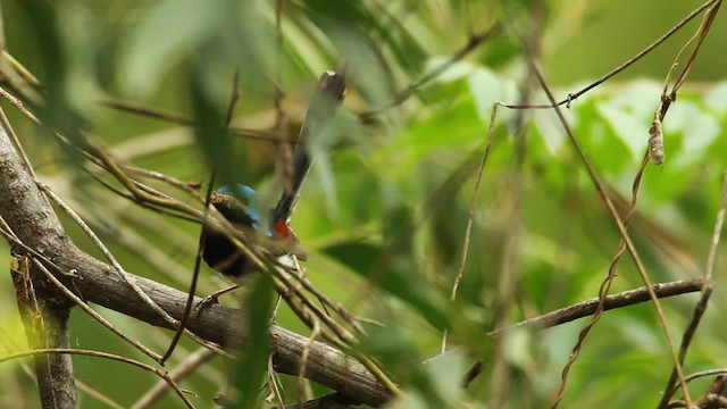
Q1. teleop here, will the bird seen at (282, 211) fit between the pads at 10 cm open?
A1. Yes

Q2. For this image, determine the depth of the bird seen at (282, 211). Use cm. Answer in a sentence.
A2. Along the camera's viewing axis, the bird seen at (282, 211) is 74.7 cm out.

